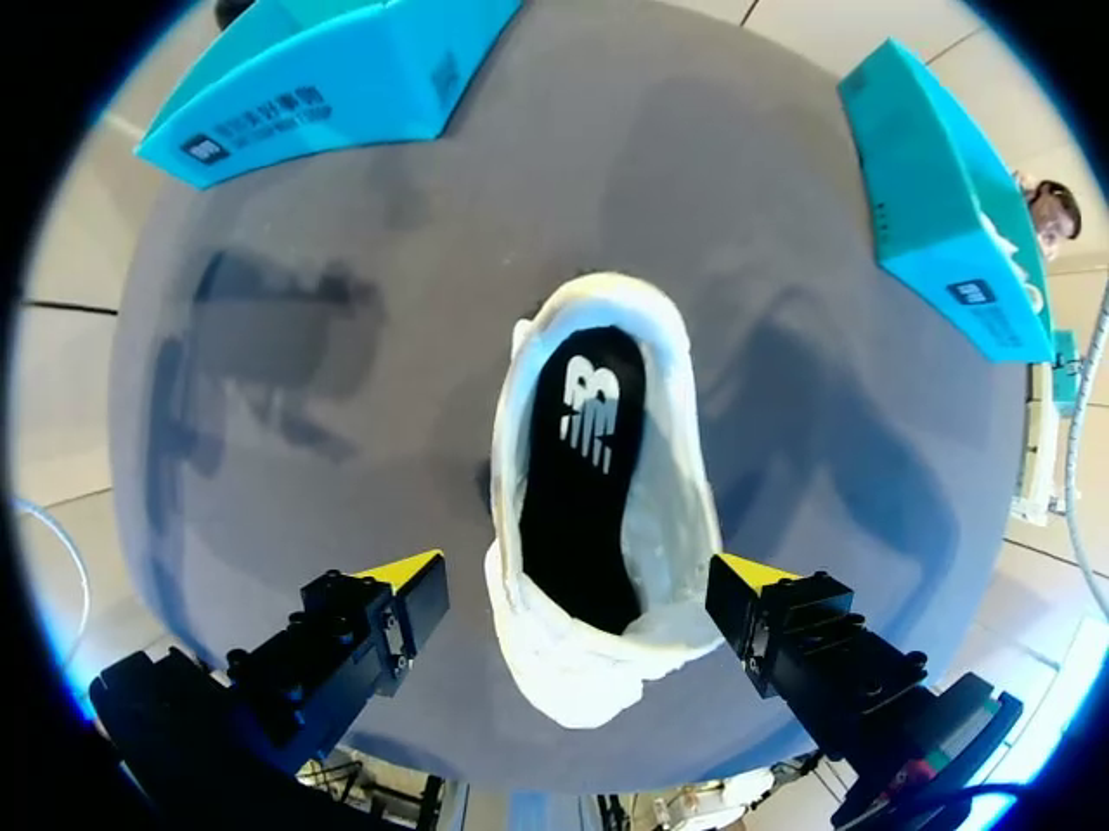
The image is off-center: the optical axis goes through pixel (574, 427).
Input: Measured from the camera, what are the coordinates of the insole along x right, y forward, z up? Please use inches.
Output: (0.1, 7.5, 0.2)
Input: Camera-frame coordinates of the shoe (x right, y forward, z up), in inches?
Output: (0.6, 7.8, -2.1)
